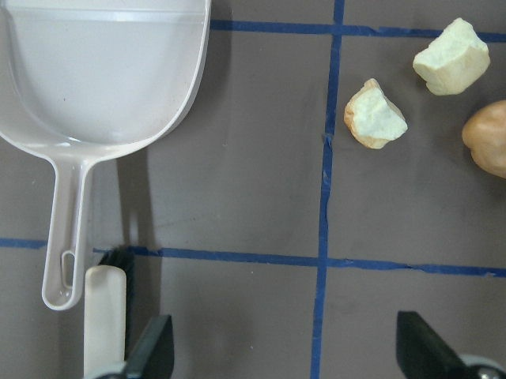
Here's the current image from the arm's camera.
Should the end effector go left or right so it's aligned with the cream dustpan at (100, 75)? Left.
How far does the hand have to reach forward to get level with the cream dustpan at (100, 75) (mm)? 238 millimeters.
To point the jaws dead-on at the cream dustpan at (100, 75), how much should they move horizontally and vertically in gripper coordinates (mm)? Left 172 millimeters; up 151 millimeters.
